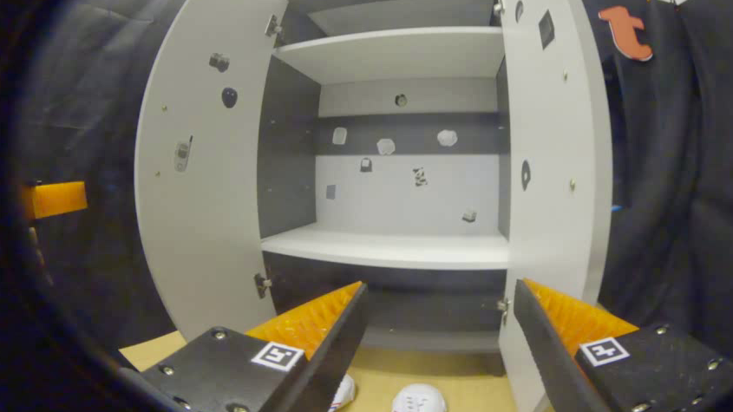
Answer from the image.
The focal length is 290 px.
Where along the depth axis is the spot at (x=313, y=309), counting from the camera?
12.7 cm
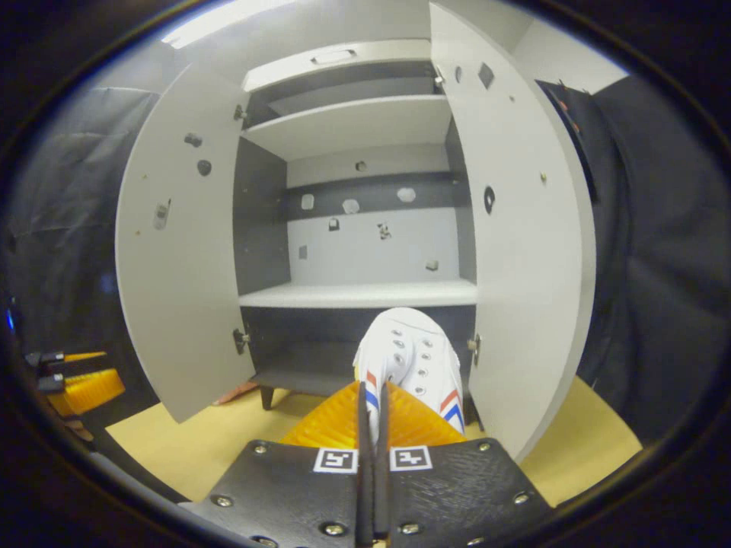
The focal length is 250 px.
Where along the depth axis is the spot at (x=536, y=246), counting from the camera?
16.8 cm
